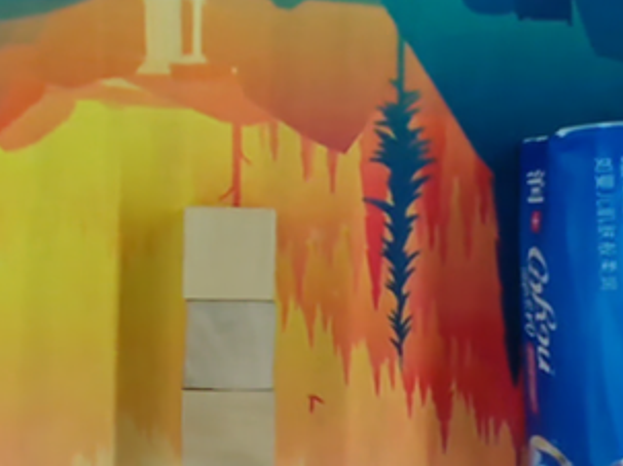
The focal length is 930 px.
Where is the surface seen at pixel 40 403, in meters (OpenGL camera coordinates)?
(-0.093, -0.059, -0.311)

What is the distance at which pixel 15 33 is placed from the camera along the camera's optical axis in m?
0.309

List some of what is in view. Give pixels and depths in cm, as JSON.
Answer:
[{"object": "blocks", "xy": [231, 378], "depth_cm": 29.1}]

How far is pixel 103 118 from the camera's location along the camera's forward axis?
0.313 metres

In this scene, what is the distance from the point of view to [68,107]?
31.1cm

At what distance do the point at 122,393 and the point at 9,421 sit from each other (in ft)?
0.130

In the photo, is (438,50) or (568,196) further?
(438,50)

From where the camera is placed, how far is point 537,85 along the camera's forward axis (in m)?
0.337

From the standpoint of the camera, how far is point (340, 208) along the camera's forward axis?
0.327 metres

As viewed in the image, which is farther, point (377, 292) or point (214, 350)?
point (377, 292)

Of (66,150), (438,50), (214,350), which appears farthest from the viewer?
(438,50)

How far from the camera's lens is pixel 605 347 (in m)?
0.293

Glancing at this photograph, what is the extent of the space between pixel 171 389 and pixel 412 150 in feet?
0.389

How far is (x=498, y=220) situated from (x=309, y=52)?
0.293 ft

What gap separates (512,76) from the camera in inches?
13.23

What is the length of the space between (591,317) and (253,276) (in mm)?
105

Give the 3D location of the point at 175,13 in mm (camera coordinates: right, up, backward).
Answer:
(-46, 75, -317)

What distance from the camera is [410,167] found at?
13.03 inches
